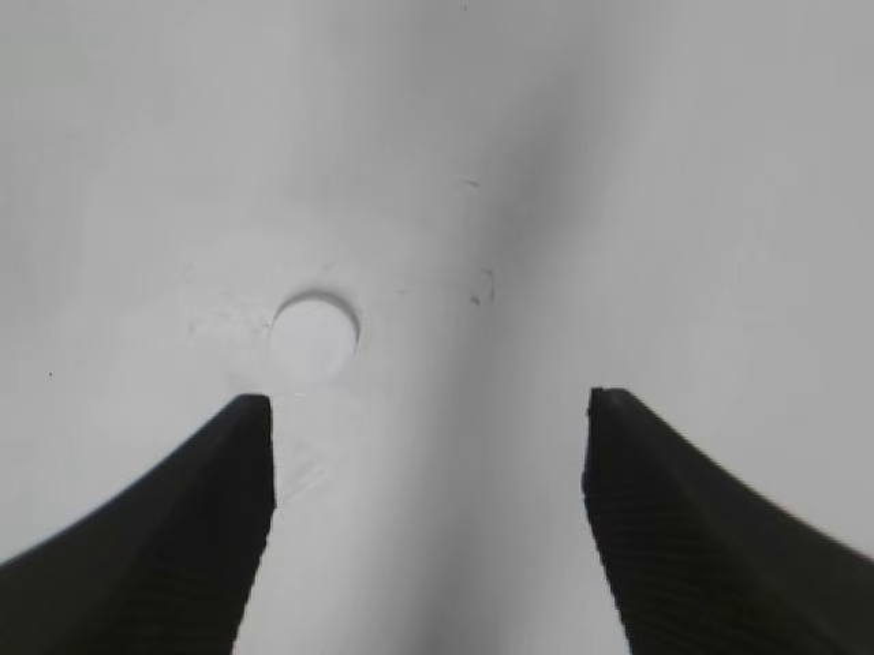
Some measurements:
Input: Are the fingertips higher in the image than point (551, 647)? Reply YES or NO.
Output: YES
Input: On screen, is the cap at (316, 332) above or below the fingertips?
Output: above
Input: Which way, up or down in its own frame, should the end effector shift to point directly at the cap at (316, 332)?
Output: down
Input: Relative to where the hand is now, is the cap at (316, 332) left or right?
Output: left
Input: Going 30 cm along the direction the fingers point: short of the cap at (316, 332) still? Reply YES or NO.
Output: NO
